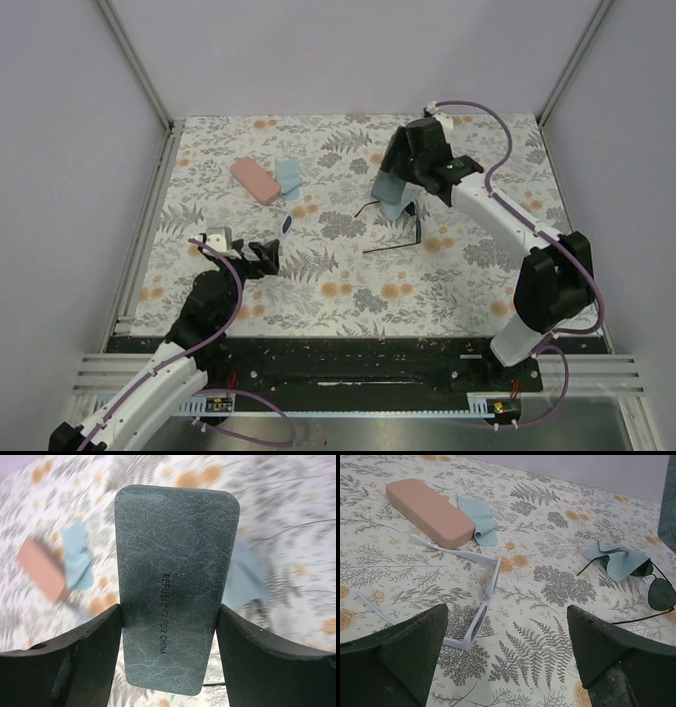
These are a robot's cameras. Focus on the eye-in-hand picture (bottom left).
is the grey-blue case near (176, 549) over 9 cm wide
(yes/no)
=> No
